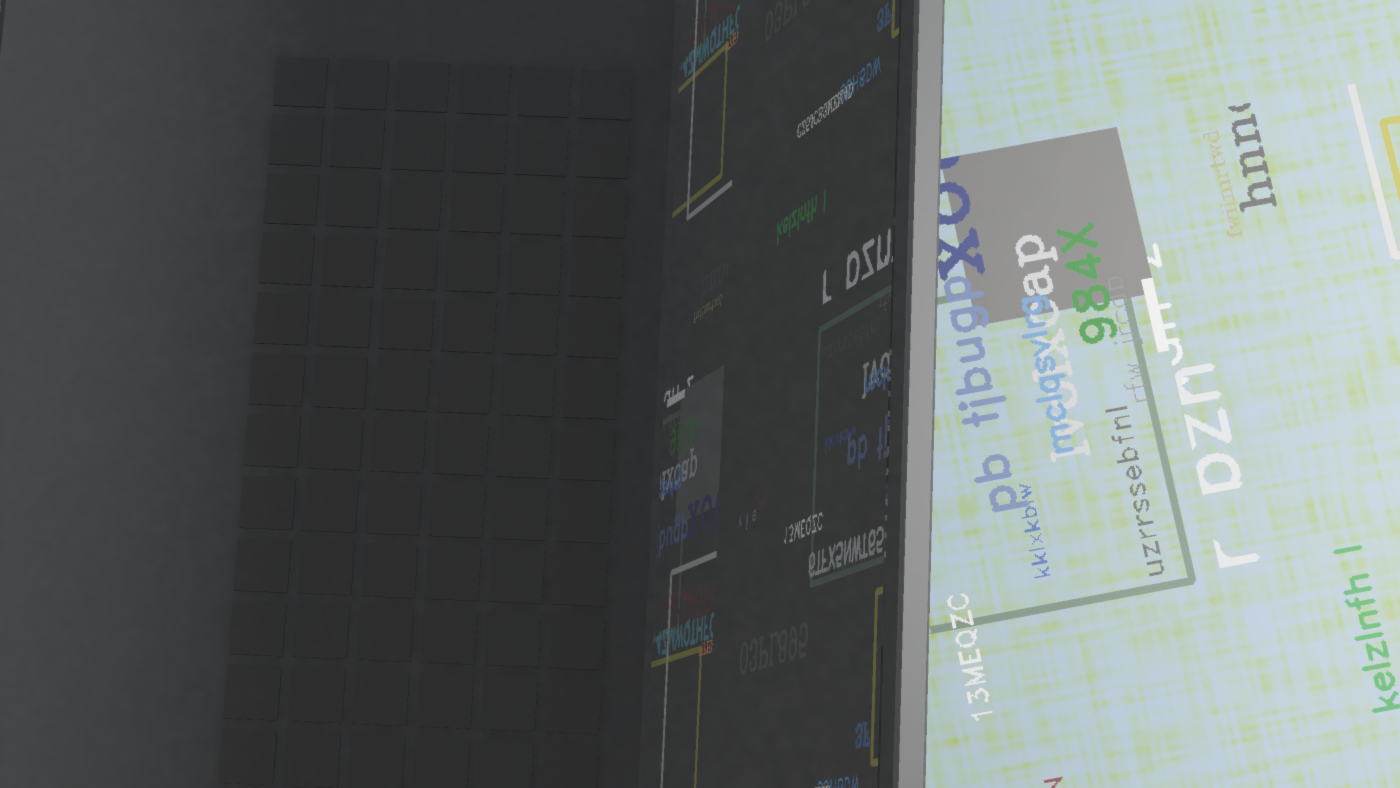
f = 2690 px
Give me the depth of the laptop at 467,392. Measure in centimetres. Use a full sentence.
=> Measured from the camera, the laptop at 467,392 is 81.5 centimeters away.
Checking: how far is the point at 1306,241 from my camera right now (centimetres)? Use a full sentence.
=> In camera coordinates, the point at 1306,241 has a depth of 83.9 centimeters.
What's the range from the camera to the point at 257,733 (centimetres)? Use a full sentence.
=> Along the camera's viewing axis, the point at 257,733 is 79.3 centimeters out.
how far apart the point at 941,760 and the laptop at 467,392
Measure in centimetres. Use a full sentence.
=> The vector from the point at 941,760 to the laptop at 467,392 has a length of 18.1 centimeters.
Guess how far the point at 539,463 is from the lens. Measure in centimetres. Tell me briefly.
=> The depth of the point at 539,463 is 81.0 centimeters.
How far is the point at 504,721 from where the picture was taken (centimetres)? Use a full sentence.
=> From the lens, the point at 504,721 is about 79.4 centimeters away.
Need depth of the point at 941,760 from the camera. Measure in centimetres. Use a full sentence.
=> The point at 941,760 appears at a camera distance of 80.4 centimeters.
